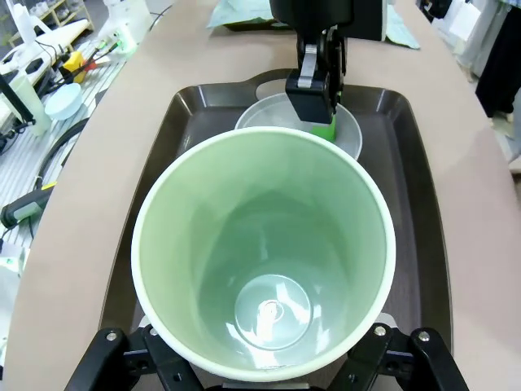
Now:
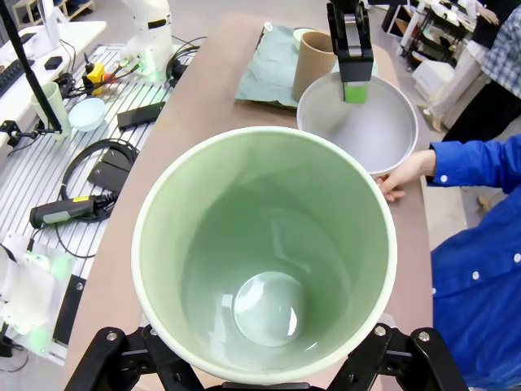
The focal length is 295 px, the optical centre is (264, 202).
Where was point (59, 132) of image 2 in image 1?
[32, 123]
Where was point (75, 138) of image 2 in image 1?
[55, 129]
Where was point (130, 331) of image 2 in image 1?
[64, 335]
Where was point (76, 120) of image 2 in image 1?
[50, 108]
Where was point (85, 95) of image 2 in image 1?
[63, 85]
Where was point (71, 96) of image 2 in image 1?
[50, 90]
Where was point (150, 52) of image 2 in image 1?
[126, 27]
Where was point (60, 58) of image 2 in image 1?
[40, 59]
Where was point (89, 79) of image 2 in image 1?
[66, 68]
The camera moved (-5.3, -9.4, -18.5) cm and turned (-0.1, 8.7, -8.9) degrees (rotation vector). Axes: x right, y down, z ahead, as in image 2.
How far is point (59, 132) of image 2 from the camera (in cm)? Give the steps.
Same point in image 1: (32, 123)
Lens distortion: too large to triangulate
Depth by eye ≈ 62.1 cm
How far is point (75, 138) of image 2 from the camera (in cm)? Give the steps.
Same point in image 1: (55, 129)
Lens distortion: too large to triangulate
Depth by eye ≈ 70.5 cm
